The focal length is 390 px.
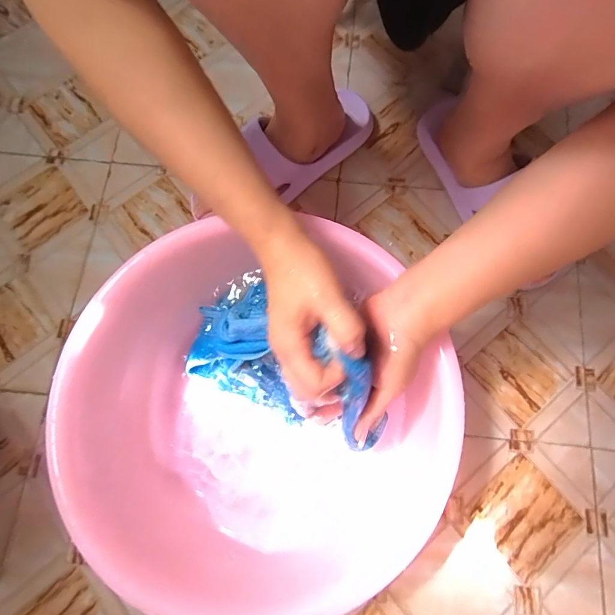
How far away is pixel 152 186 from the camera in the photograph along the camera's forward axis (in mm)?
518

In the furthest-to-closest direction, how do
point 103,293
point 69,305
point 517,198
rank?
1. point 69,305
2. point 103,293
3. point 517,198

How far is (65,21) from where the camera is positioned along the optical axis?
253 millimetres

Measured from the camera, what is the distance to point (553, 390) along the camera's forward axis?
1.389 feet

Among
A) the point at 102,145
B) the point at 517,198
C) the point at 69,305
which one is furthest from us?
the point at 102,145

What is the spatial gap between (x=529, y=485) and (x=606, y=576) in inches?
4.10

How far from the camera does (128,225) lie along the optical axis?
503mm

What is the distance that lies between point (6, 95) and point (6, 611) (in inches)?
24.41

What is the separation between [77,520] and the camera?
31.1 cm

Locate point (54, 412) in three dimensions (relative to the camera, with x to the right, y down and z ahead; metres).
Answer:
(-0.206, 0.086, 0.334)

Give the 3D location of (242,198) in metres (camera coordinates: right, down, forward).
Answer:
(-0.045, -0.077, 0.277)

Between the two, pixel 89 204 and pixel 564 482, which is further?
pixel 89 204

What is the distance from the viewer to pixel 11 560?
1.342 ft

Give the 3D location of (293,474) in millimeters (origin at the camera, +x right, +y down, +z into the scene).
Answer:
(-13, 158, 372)

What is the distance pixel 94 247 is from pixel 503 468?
0.538 meters

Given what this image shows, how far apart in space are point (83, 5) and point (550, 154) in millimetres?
315

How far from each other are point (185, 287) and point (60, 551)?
0.294m

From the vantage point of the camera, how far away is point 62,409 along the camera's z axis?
334mm

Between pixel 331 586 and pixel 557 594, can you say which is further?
pixel 557 594

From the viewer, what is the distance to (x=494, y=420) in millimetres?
415

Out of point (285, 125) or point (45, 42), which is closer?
point (285, 125)

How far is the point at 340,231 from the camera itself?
349mm

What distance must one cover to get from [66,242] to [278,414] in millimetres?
342
